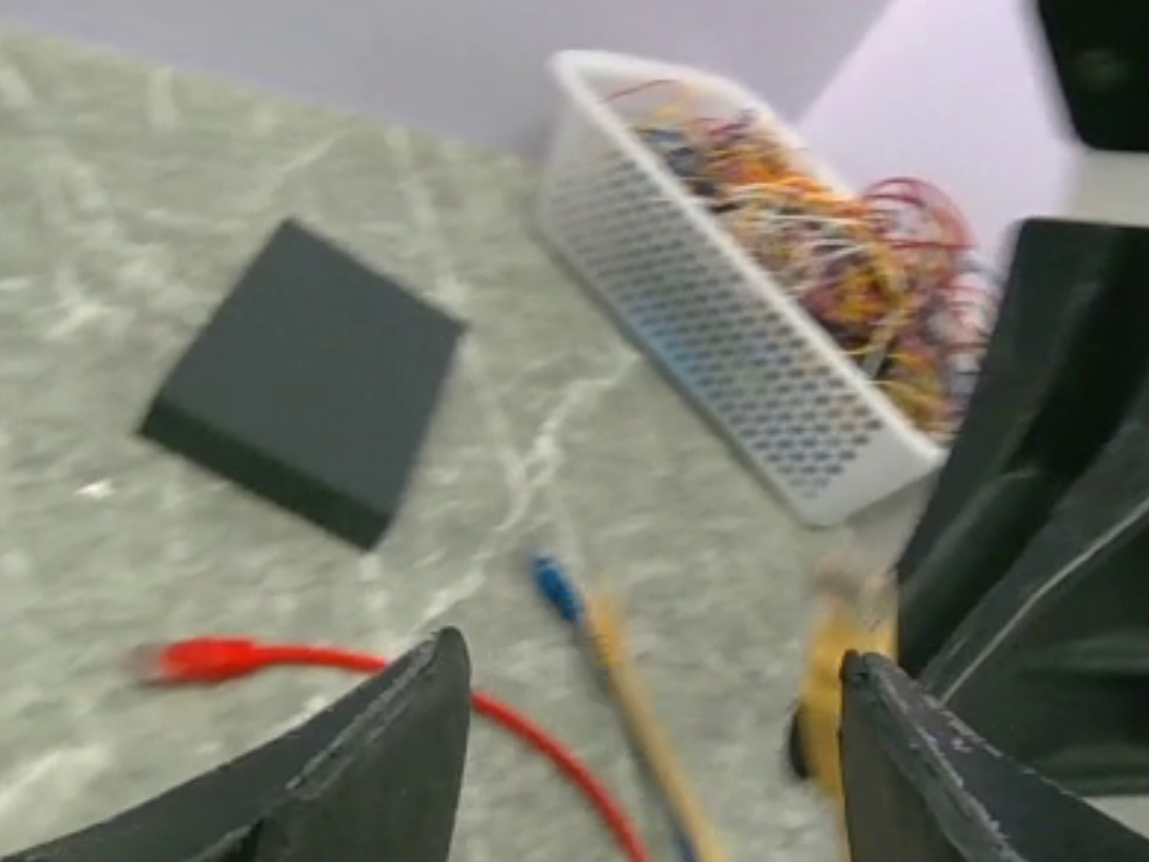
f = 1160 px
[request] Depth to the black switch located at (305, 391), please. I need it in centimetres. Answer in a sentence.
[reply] I'd say 47.0 cm.
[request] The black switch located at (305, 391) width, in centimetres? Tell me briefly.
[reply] roughly 9.5 cm
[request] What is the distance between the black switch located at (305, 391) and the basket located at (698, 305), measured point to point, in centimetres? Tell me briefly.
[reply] 27.1 cm
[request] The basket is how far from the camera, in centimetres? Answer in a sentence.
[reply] I'd say 67.6 cm.
